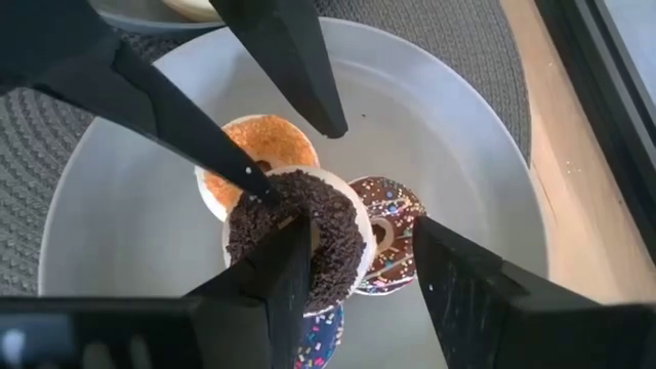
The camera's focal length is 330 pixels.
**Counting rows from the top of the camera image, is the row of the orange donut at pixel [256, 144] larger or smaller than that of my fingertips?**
Smaller

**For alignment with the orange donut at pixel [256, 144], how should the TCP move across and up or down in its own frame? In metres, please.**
Left: 0.037 metres / up: 0.026 metres

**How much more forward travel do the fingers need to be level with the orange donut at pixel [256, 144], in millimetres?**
27 millimetres

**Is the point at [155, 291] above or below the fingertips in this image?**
Below

